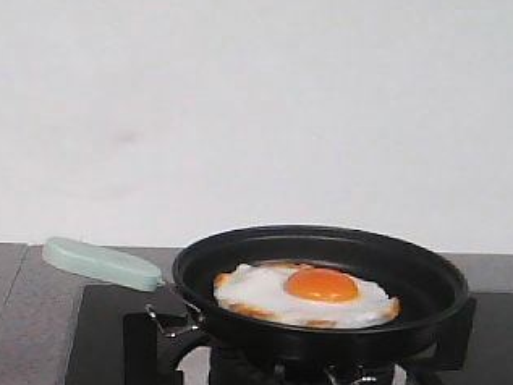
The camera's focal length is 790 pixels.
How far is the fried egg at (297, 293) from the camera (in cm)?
45.9
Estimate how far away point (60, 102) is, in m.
0.686
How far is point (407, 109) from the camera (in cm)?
68.5
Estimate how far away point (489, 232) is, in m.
0.738
